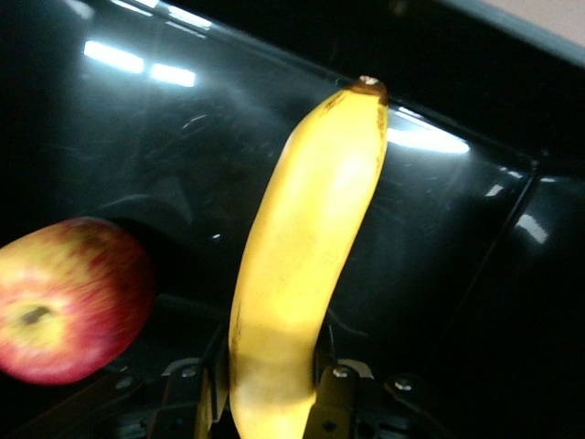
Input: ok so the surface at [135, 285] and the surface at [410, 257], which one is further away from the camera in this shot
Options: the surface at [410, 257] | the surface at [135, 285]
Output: the surface at [410, 257]
